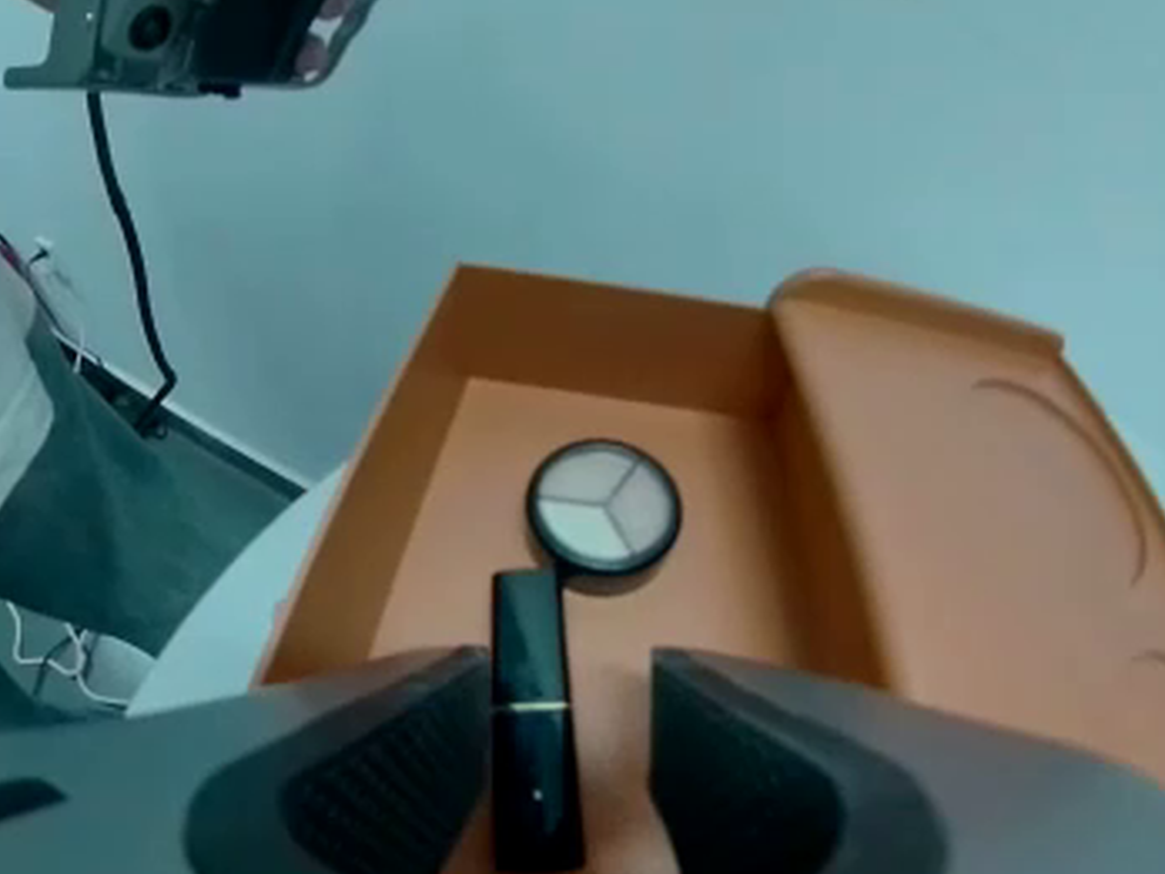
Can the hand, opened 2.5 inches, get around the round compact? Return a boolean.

True

